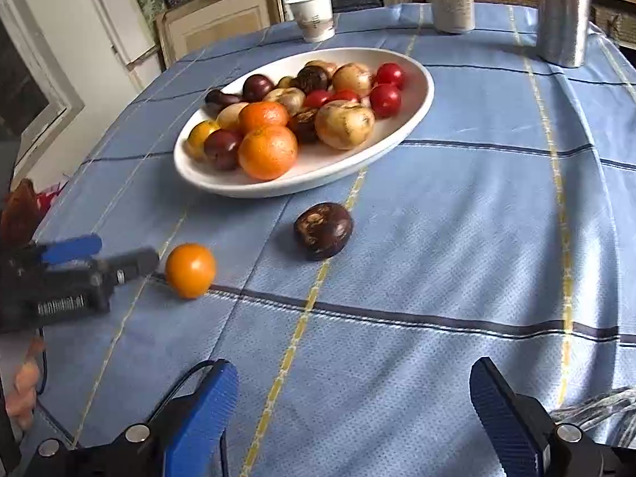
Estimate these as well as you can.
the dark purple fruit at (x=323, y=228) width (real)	3.7 cm
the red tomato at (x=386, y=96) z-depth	27.8 cm
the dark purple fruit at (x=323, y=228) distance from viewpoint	22.1 cm
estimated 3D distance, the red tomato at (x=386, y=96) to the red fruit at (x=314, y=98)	7.2 cm
